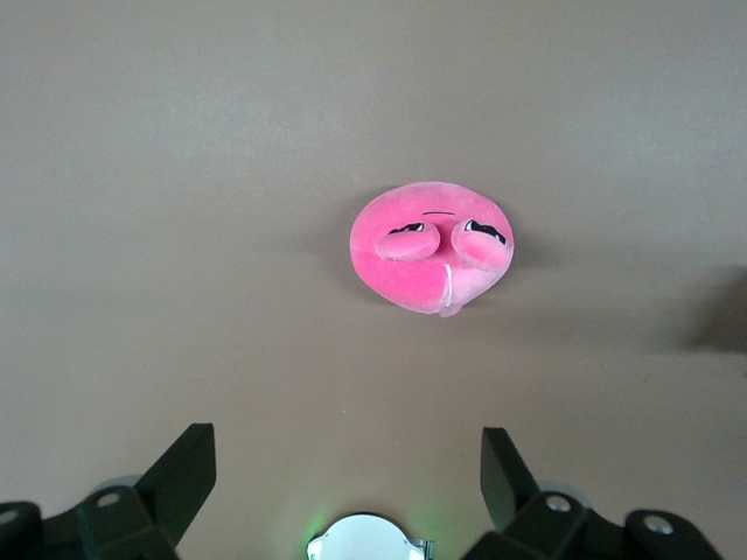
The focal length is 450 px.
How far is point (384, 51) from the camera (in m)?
0.548
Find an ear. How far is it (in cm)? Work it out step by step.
Position in the image: (405, 244)
Edge pixels: (377, 242), (439, 242)
Apparent size = 439 − 377 = 62 px
Actual size ≈ 5.9 cm
Depth = focal length × actual size ÷ apparent size = 450 × 5.9 ÷ 62 = 42.8 cm
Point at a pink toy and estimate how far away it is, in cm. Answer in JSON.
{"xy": [432, 244], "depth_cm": 41.7}
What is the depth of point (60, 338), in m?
0.668
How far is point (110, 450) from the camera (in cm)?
70.8
